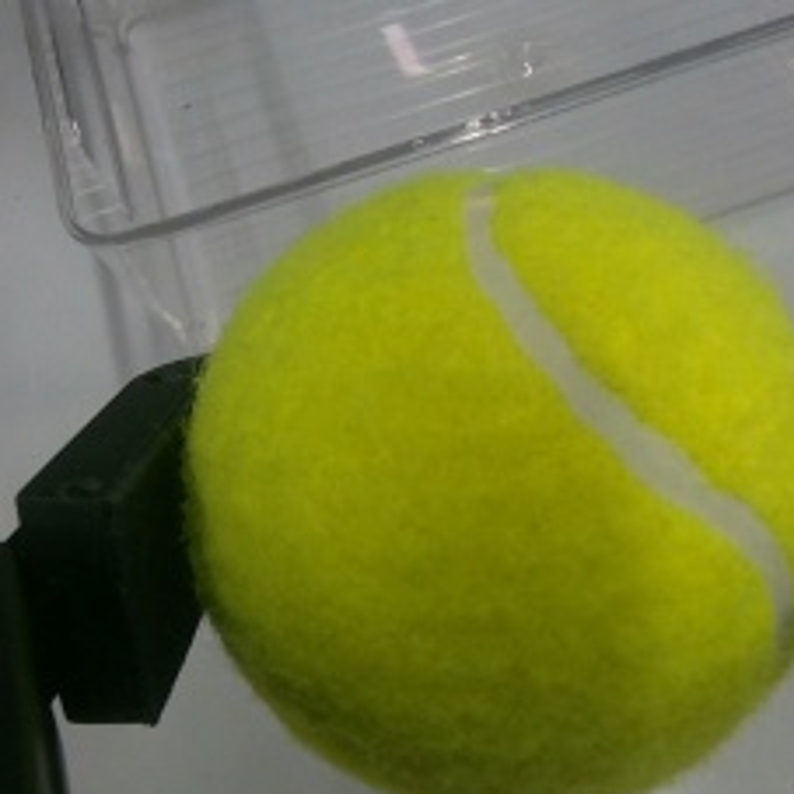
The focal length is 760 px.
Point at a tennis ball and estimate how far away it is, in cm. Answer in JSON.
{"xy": [519, 512], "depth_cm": 6.2}
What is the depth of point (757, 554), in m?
0.07
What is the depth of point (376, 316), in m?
0.07
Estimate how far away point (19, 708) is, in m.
0.05
